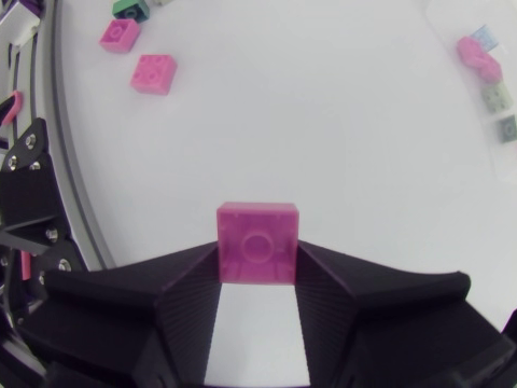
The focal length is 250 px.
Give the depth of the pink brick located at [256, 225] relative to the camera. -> 9.2 centimetres
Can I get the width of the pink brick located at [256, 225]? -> 3.0 centimetres
